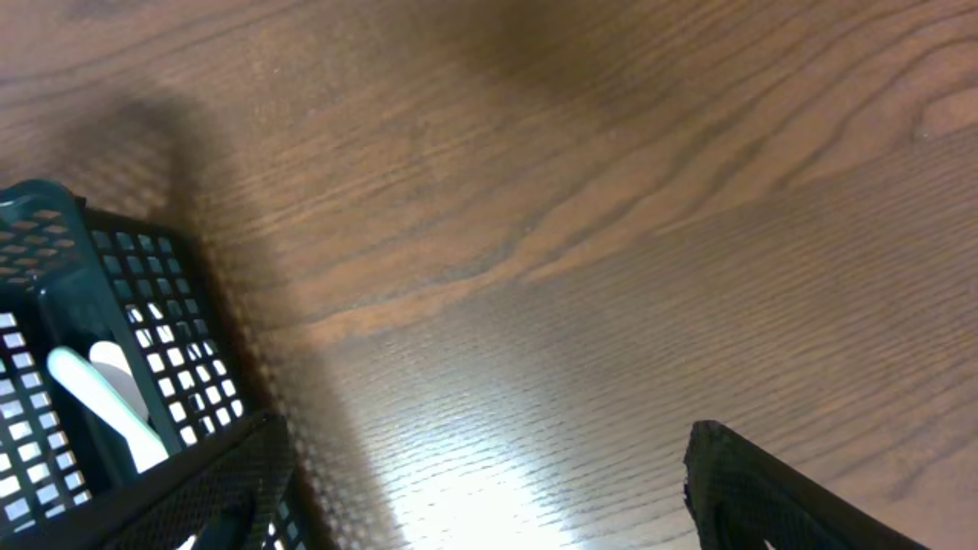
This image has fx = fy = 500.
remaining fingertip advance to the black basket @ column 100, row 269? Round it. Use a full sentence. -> The forward distance from the fingertips along the gripper's axis to the black basket @ column 100, row 269 is 11 centimeters.
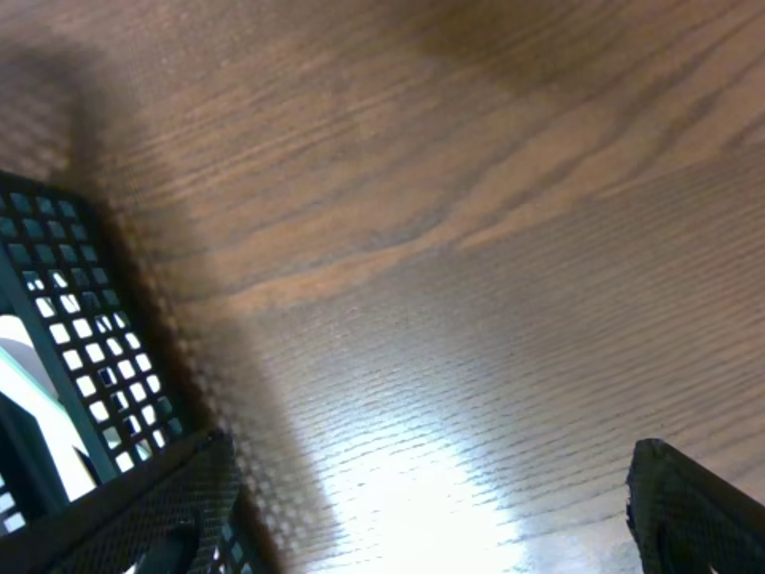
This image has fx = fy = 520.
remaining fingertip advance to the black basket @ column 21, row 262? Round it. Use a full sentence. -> The forward distance from the fingertips along the gripper's axis to the black basket @ column 21, row 262 is 13 centimeters.
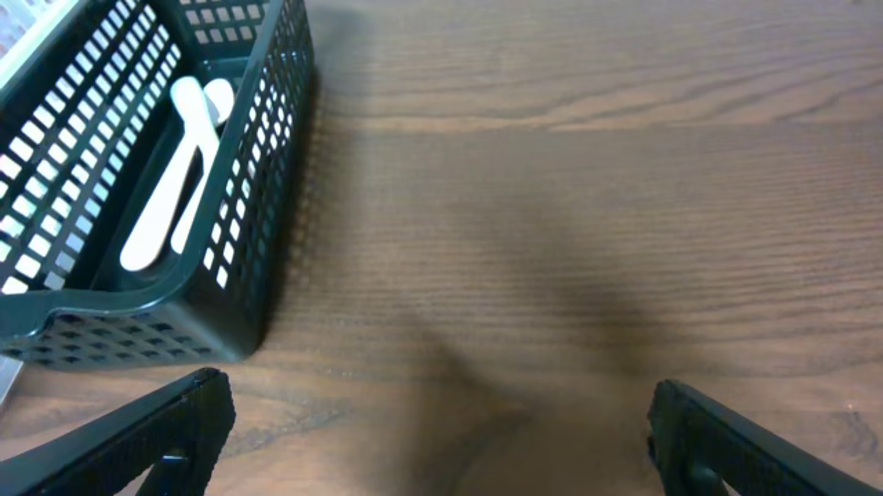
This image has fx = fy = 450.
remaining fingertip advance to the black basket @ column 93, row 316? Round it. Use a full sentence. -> The forward distance from the fingertips along the gripper's axis to the black basket @ column 93, row 316 is 5 centimeters.
